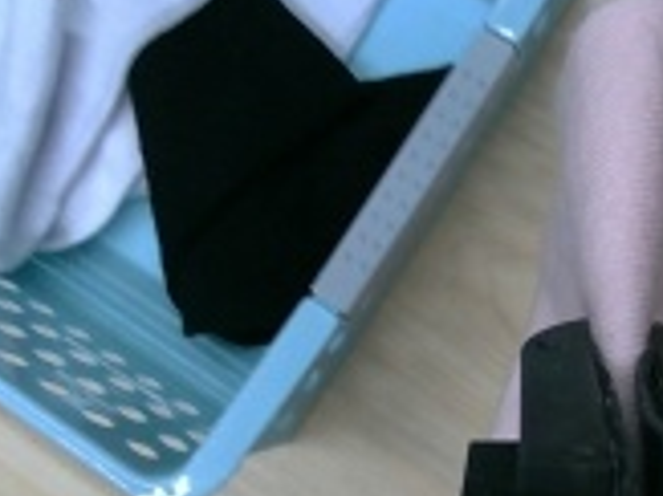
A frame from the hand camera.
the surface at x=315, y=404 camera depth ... 307 mm
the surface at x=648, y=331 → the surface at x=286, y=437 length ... 205 mm
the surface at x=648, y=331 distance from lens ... 111 mm
